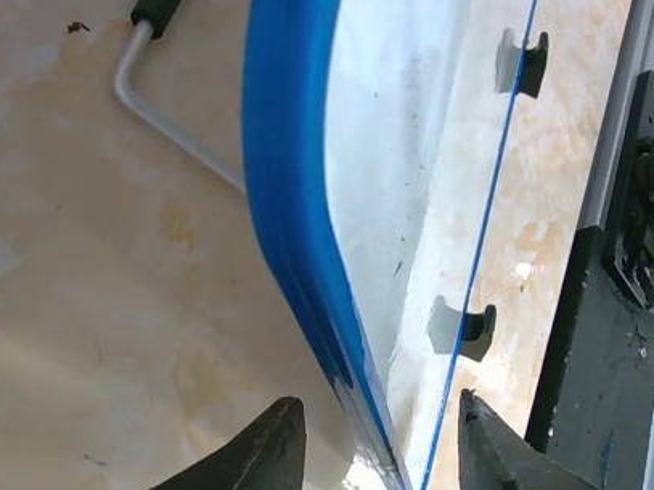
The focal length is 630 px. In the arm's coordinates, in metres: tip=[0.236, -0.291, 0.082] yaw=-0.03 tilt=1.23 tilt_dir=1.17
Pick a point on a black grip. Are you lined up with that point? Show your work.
Black grip: at (158, 5)
Spot straight below the gripper: (225, 424)
Offset right in the picture ~ -0.037 m
Offset up in the picture ~ 0.124 m
Picture right, in the arm's axes = (cos(yaw), sin(yaw)) = (cos(-0.03), sin(-0.03)) = (1.000, -0.030)
Picture up, in the arm's axes = (-sin(yaw), cos(yaw)) = (0.030, 1.000)
Move = offset right * picture right + offset up * picture up = -0.037 * (1.000, -0.030) + 0.124 * (0.030, 1.000) = (-0.033, 0.125) m
Goal = tip + move = (0.236, -0.291) + (-0.033, 0.125) = (0.203, -0.166) m
Distance to move = sqrt((-0.033)**2 + 0.125**2) = 0.129 m
Lined up (within 0.02 m)? 0.129 >= 0.02, so no
